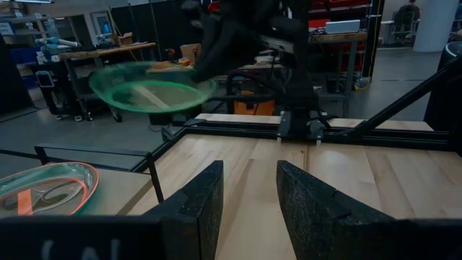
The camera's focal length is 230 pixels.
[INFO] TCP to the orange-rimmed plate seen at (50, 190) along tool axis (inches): 6
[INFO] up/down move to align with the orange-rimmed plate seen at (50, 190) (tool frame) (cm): down by 11
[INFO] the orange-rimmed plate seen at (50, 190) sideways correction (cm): left by 23
